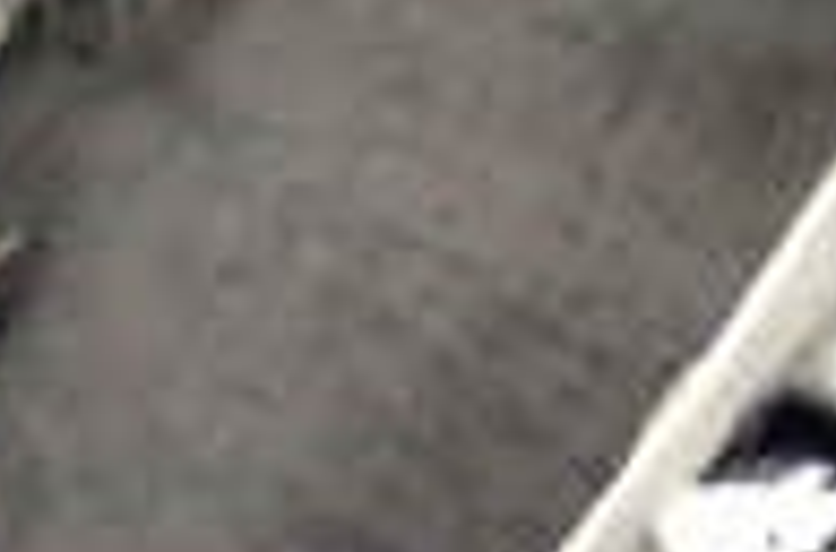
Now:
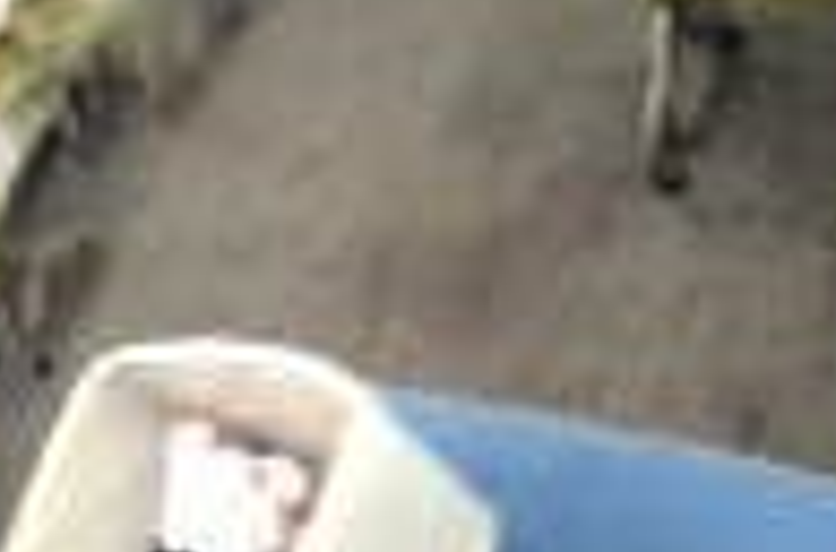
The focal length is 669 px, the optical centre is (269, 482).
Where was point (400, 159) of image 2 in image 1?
out of view
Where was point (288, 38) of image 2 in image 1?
out of view
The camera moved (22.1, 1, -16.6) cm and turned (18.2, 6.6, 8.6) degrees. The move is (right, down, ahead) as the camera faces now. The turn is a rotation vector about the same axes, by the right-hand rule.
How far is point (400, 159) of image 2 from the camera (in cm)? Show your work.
Match in image 1: out of view, so can't triangulate
Depth ≈ 161.2 cm
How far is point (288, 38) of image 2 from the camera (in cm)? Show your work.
Match in image 1: out of view, so can't triangulate
Depth ≈ 215.7 cm
